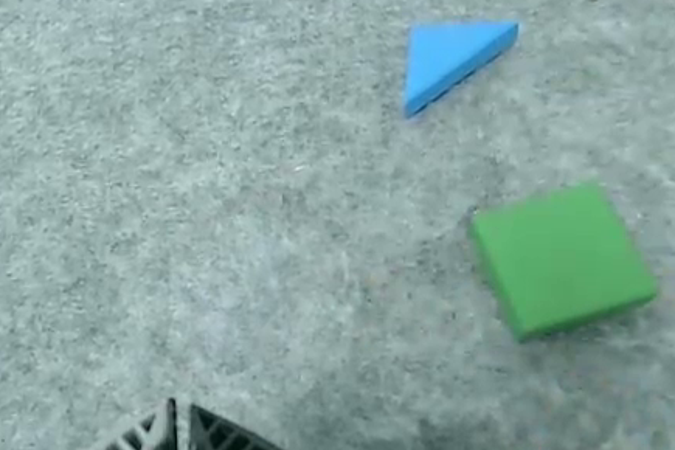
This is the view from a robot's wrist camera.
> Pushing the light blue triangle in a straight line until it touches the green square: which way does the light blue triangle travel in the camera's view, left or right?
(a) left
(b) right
b
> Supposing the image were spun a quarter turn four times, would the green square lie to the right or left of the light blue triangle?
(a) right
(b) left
a
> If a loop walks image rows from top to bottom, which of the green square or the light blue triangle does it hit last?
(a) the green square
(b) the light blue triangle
a
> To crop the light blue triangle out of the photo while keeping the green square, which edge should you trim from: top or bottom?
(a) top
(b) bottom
a
